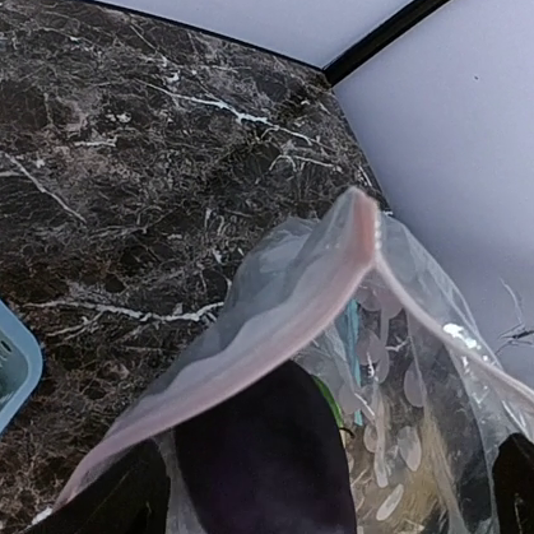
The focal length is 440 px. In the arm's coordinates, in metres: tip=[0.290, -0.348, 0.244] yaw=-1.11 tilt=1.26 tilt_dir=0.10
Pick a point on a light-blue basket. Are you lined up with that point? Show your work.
Light-blue basket: pixel (4, 347)
Spot straight below the gripper: (66, 480)
Error right in the picture ≈ -0.065 m
Error up in the picture ≈ 0.051 m
Picture right, in the arm's axes = (cos(yaw), sin(yaw)) = (cos(-1.11), sin(-1.11)) = (0.445, -0.896)
Picture up, in the arm's axes = (-sin(yaw), cos(yaw)) = (0.896, 0.445)
Move = error right · picture right + error up · picture up = -0.065 · (0.445, -0.896) + 0.051 · (0.896, 0.445) = (0.017, 0.081) m
Target = tip + move = (0.290, -0.348) + (0.017, 0.081) = (0.307, -0.267) m
Distance to move = √(0.017² + 0.081²) = 0.083 m
Lined up (within 0.02 m)? 0.083 ≥ 0.02, so no
